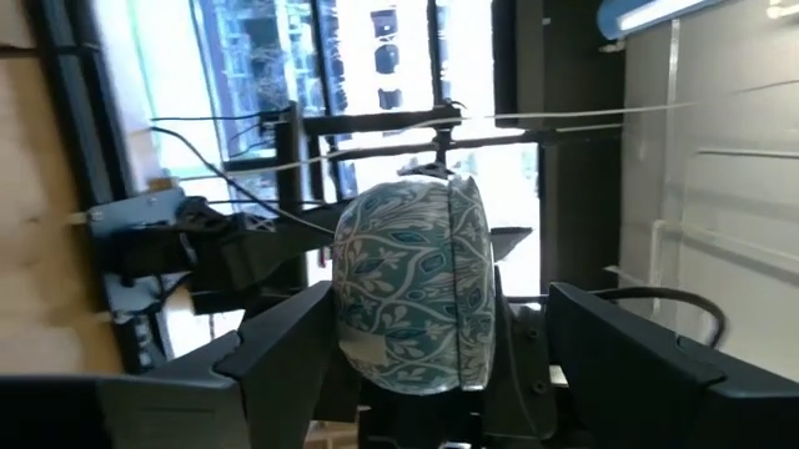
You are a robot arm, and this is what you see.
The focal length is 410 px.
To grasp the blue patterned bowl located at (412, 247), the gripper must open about 1.6 inches.
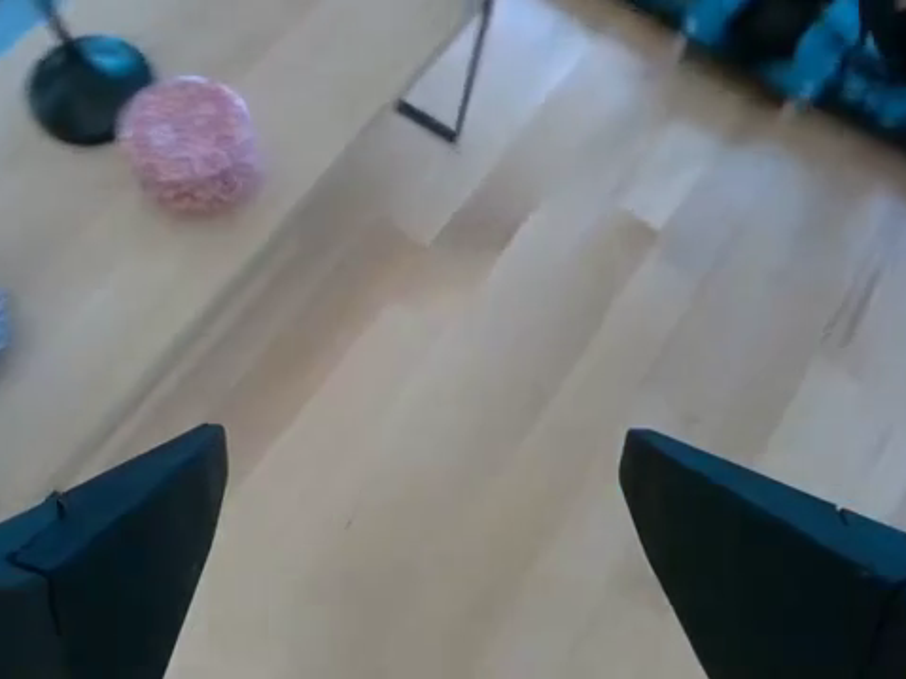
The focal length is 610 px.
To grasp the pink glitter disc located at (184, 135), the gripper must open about 2.2 inches.
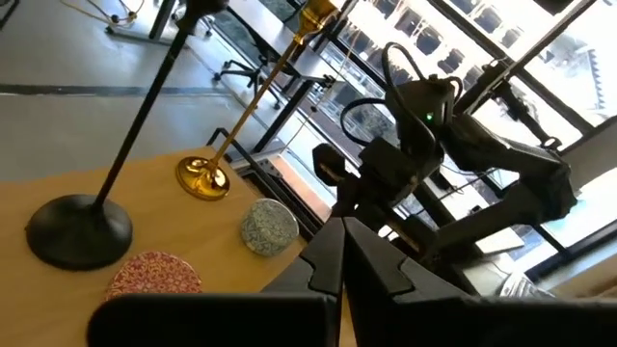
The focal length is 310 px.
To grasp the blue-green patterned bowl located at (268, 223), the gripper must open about 2.5 inches.
